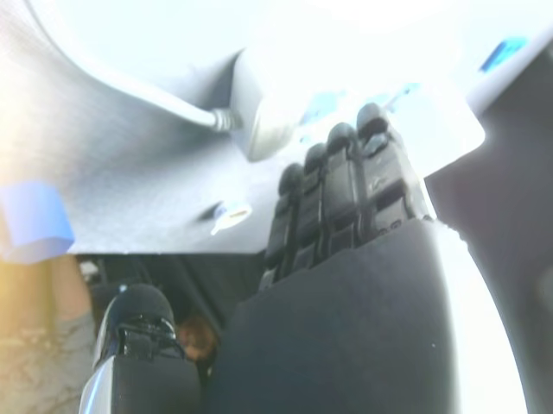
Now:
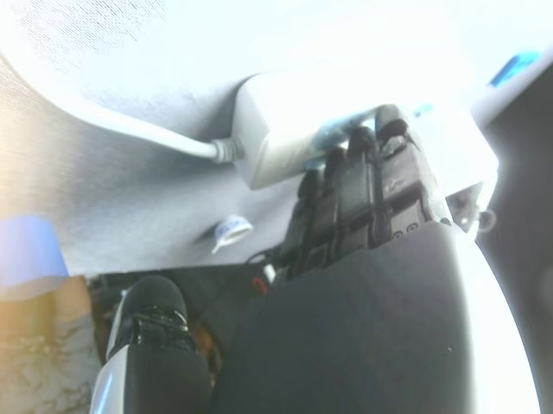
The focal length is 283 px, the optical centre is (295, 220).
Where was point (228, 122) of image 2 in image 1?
[227, 93]
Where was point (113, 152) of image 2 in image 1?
[117, 118]
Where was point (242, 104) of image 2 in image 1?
[239, 76]
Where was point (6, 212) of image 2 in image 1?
[15, 176]
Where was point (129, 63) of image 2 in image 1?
[135, 24]
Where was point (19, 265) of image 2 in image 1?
[28, 227]
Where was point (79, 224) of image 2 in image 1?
[83, 195]
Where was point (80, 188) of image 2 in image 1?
[85, 156]
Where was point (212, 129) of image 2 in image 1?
[212, 99]
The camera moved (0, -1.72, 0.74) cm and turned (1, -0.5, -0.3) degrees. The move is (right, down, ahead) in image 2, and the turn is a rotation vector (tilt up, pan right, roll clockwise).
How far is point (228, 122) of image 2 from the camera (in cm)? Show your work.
Match in image 1: (227, 93)
Lens distortion: small
With the camera's turn undone = (227, 93) rotated by (-1, 0.5, 0.3) degrees = (231, 99)
Disparity in y = 99 - 122 = -23 px
Pixels from centre = 99 - 220 = -121 px
Depth = (focal length * move down - pixels from centre * move ahead) / disparity = (283 * (-1.72) - (-121) * 0.74) / (-23) = (-486.76 - (-89.54)) / (-23) = -397.22 / (-23) = 17.3 cm
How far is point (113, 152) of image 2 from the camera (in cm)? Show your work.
Match in image 1: (117, 118)
Lens distortion: small
With the camera's turn undone = (117, 118) rotated by (-1, 0.5, 0.3) degrees = (122, 123)
Disparity in y = 123 - 152 = -29 px
Pixels from centre = 123 - 220 = -97 px
Depth = (focal length * move down - pixels from centre * move ahead) / disparity = (283 * (-1.72) - (-97) * 0.74) / (-29) = (-486.76 - (-71.78)) / (-29) = -414.98 / (-29) = 14.3 cm
